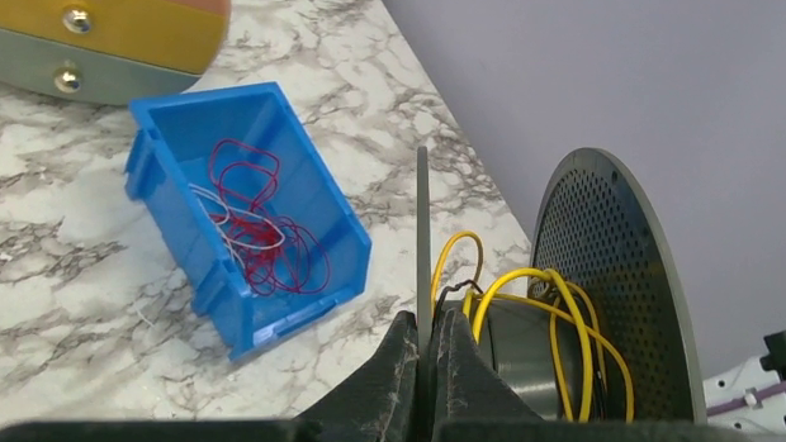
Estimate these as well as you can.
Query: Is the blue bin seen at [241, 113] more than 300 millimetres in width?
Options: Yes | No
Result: No
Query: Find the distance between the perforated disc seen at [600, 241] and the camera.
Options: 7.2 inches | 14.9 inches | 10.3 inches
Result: 7.2 inches
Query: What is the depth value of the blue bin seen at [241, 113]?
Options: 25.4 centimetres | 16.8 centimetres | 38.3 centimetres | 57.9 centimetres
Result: 57.9 centimetres
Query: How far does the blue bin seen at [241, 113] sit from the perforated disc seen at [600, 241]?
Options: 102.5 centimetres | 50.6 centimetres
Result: 50.6 centimetres
